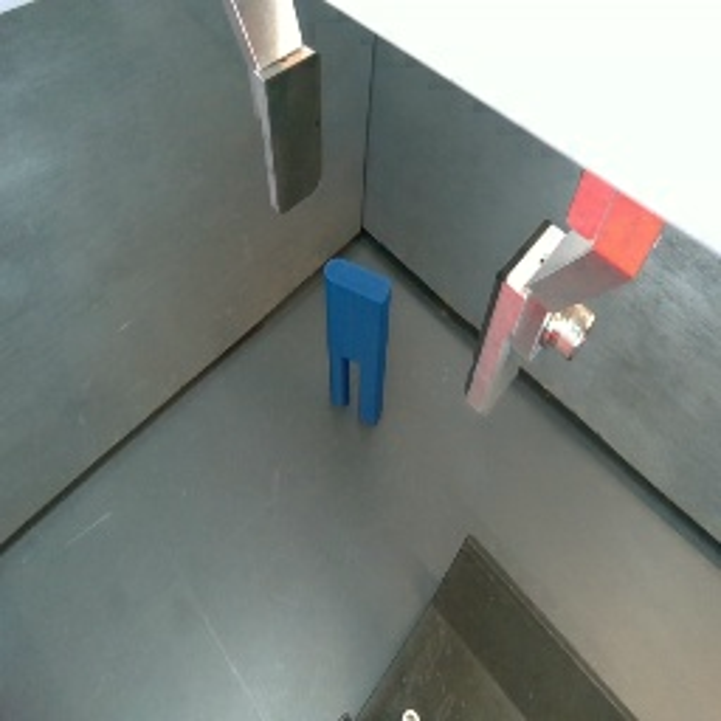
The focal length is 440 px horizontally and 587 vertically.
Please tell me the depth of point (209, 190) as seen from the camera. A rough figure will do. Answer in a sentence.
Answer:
Its depth is about 34 cm.
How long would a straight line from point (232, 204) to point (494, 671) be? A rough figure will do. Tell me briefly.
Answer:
Roughly 30 cm in a straight line.
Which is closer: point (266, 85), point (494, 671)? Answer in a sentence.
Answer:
Point (266, 85) is nearer the lens.
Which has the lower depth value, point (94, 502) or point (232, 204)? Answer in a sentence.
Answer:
Point (94, 502) is closest.
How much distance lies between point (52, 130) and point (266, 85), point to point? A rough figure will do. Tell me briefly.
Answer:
Roughly 25 cm in a straight line.
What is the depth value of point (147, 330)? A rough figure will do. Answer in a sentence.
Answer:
I'd say 32 cm.
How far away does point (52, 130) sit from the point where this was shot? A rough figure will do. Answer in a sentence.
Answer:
The depth is 28 cm.
